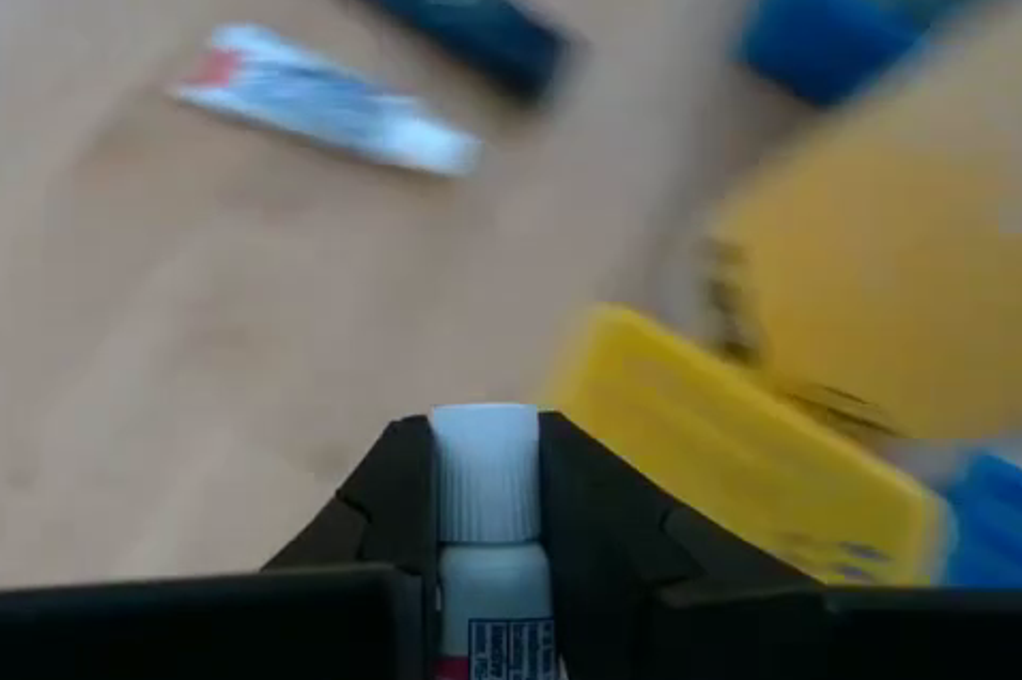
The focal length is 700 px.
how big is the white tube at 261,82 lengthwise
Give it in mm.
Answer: The estimate for the length of the white tube at 261,82 is 105 mm.
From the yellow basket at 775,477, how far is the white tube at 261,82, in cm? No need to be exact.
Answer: distance from the yellow basket at 775,477 to the white tube at 261,82 is roughly 22 cm
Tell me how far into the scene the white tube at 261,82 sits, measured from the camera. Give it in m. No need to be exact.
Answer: The z-distance from the camera to the white tube at 261,82 is 0.25 m.
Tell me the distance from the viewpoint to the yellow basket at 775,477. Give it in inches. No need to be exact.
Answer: From where the picture was taken, the yellow basket at 775,477 is about 9 in away.
